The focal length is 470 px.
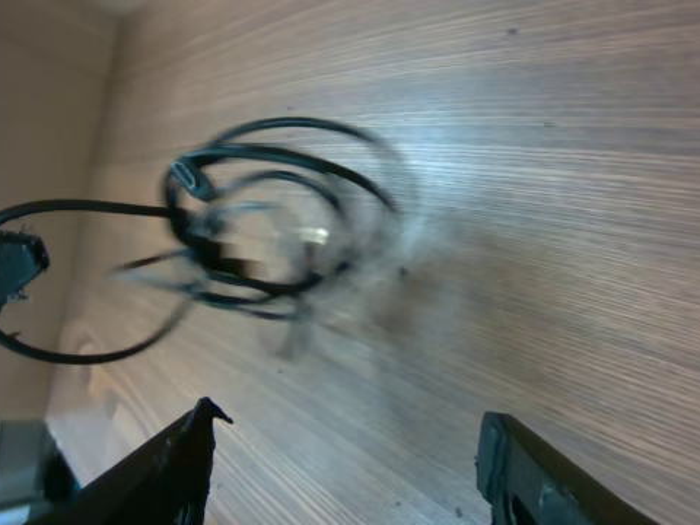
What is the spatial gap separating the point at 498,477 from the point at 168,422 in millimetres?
559

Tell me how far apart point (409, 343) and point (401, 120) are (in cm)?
16.9

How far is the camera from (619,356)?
0.240 m

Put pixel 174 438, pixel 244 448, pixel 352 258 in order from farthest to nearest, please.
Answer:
pixel 244 448
pixel 352 258
pixel 174 438

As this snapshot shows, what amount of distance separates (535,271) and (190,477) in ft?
0.785

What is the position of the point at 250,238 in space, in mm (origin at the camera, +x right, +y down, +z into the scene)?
(-103, -25, 489)

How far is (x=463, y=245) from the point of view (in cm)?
31.2

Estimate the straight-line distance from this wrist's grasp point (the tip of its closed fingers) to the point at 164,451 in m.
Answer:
0.037

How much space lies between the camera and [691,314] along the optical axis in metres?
0.221

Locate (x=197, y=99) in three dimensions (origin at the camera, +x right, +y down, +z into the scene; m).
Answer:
(-0.197, -0.211, 0.612)

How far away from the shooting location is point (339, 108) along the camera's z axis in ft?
1.361

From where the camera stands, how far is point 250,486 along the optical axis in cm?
44.1

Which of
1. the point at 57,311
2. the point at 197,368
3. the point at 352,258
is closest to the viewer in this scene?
the point at 352,258

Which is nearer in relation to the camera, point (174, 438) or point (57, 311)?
point (174, 438)

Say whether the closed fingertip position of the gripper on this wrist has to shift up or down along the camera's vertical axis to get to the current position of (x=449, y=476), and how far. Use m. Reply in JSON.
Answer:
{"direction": "down", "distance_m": 0.101}

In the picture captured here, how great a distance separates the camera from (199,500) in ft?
0.285

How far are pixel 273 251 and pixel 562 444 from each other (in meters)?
0.298

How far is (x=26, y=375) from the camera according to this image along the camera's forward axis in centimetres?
89.2

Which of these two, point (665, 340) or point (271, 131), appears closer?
point (665, 340)

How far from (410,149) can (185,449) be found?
30.6cm

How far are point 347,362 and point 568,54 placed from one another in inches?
10.17

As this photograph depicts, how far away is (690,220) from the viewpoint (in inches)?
8.89

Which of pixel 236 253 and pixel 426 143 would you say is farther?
pixel 236 253

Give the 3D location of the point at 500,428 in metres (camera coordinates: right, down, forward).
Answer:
(0.028, 0.031, 0.087)

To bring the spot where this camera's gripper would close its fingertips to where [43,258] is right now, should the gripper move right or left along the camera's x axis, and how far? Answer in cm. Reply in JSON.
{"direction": "left", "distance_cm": 13.9}

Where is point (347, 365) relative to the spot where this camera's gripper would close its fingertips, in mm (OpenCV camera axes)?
(-2, 46, 277)

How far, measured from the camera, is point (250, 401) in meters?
0.456
